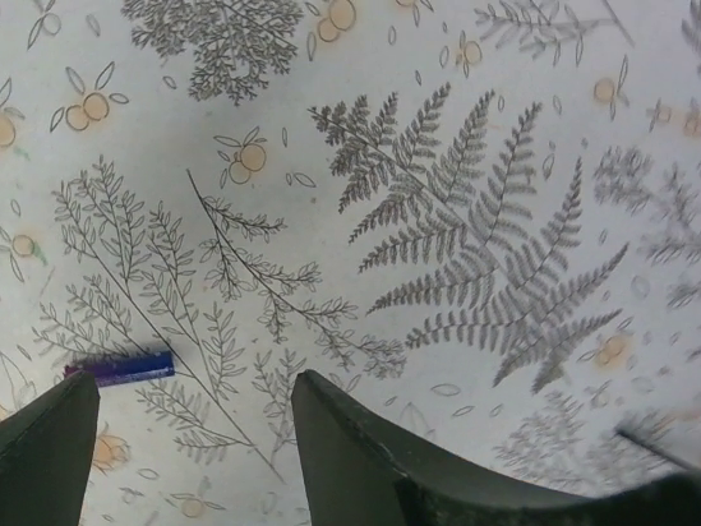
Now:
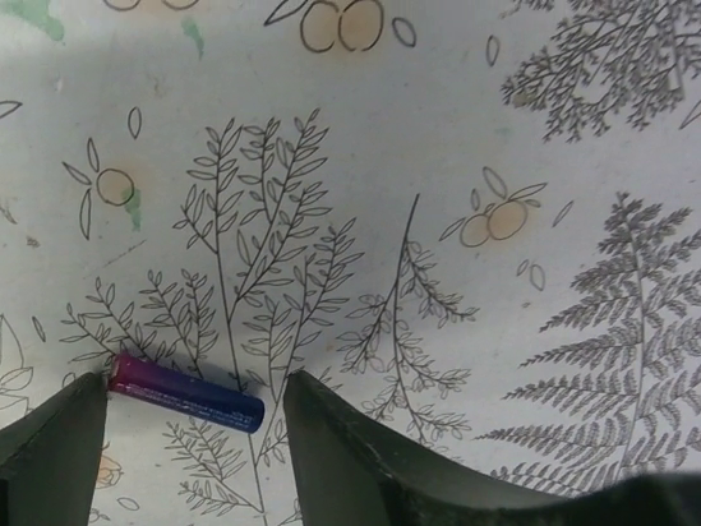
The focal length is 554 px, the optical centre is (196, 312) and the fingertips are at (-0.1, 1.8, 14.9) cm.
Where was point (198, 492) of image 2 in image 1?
[191, 443]
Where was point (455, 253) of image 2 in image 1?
[237, 191]
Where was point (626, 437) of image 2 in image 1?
[492, 261]
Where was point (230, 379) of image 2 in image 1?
[156, 339]
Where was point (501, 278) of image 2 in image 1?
[281, 192]
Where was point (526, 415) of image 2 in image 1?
[391, 277]
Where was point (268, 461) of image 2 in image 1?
[225, 395]
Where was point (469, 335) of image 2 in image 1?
[292, 237]
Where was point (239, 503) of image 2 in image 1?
[228, 443]
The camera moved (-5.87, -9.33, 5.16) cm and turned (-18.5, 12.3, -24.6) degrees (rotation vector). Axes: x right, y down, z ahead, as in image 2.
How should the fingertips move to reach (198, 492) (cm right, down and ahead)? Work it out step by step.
Match in image 1: (191, 443)
Lens distortion: small
Without the rotation = (191, 443) rotated by (18.5, -12.3, 24.6) degrees = (57, 228)
Disparity in y = 228 − 492 = -264 px
Pixels from centre = 228 − 312 = -84 px
Depth = (focal length × move down − pixels from centre × move ahead) / disparity = (554 × (-9.33) − (-84) × 5.16) / (-264) = (-5168.82 − (-433.44)) / (-264) = -4735.38 / (-264) = 17.9 cm
Right of the camera = (x − centre x) × depth / focal length = (198 − 196) × 17.9 / 554 = 0.1 cm
Down from the camera = (y − centre y) × depth / focal length = (492 − 312) × 17.9 / 554 = 5.8 cm
From the fingertips = (right, down, depth) − fingertips = (0.1, 5.8, 17.9) − (-0.1, 1.8, 14.9) = (0.2, 4.0, 3.0) cm
Between the fingers? no
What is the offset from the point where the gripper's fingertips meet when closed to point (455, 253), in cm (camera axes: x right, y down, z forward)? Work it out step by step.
Match in image 1: (237, 191)
Lens distortion: small
Without the rotation = (237, 191) rotated by (18.5, -12.3, 24.6) degrees = (212, -6)
Disparity in y = -6 − 253 = -259 px
Pixels from centre = -6 − 312 = -318 px
Depth = (focal length × move down − pixels from centre × move ahead) / disparity = (554 × (-9.33) − (-318) × 5.16) / (-259) = (-5168.82 − (-1640.88)) / (-259) = -3527.94 / (-259) = 13.6 cm
Right of the camera = (x − centre x) × depth / focal length = (455 − 196) × 13.6 / 554 = 6.4 cm
Down from the camera = (y − centre y) × depth / focal length = (253 − 312) × 13.6 / 554 = -1.4 cm
From the fingertips = (right, down, depth) − fingertips = (6.4, -1.4, 13.6) − (-0.1, 1.8, 14.9) = (6.5, -3.2, -1.3) cm
Between the fingers? no
